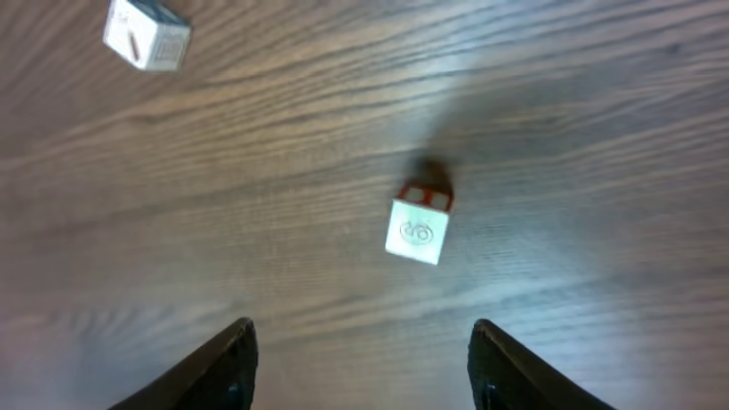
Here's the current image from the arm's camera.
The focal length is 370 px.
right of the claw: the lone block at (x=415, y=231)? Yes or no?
yes

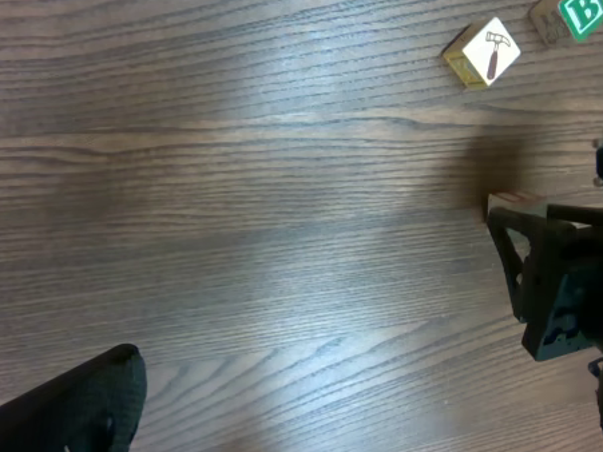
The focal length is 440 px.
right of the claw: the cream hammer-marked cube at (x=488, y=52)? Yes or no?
yes

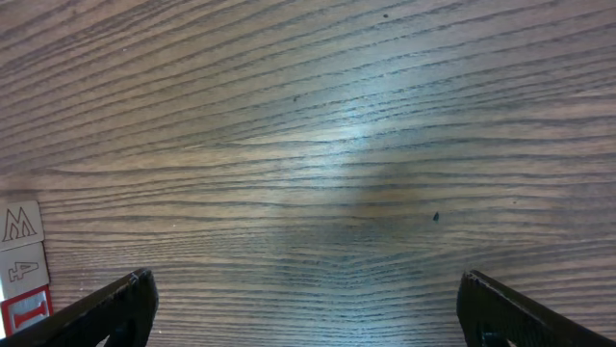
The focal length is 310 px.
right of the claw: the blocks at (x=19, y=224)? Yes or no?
no

